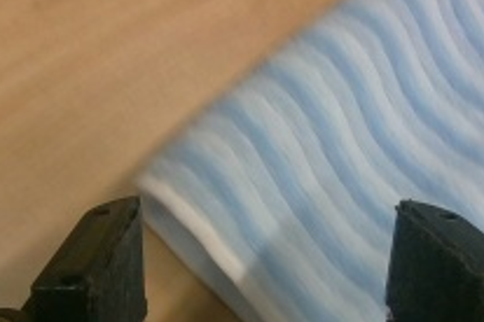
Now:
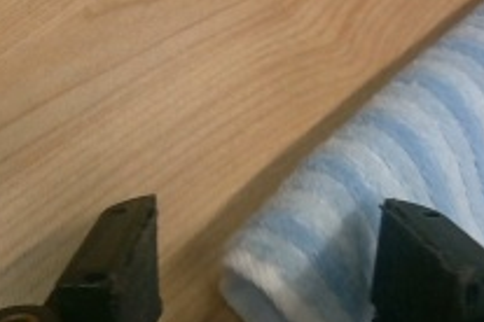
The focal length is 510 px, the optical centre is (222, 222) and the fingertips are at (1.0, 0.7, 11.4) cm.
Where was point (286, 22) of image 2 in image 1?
[207, 2]
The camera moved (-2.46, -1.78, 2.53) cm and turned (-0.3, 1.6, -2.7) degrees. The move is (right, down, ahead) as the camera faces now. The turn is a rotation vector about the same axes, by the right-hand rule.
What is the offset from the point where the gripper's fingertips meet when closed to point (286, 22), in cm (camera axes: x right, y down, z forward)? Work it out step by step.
Same point in image 1: (207, 2)
Lens distortion: small
With the camera's turn undone = (207, 2) rotated by (0.3, -1.6, 2.7) degrees = (203, -2)
Disparity in x = 203 - 286 = -83 px
Pixels from centre = 203 - 222 = -19 px
Depth = (focal length * move right - pixels from centre * move ahead) / disparity = (510 * (-2.46) - (-19) * 2.53) / (-83) = (-1254.6 - (-48.07)) / (-83) = -1206.53 / (-83) = 14.5 cm
Right of the camera = (x - centre x) * depth / focal length = (286 - 222) * 14.5 / 510 = 1.8 cm
Down from the camera = (y - centre y) * depth / focal length = (22 - 222) * 14.5 / 510 = -5.7 cm
From the fingertips = (right, down, depth) - fingertips = (1.8, -5.7, 14.5) - (1.0, 0.7, 11.4) = (0.8, -6.4, 3.1) cm
Would closing now pinch that exact spot? no
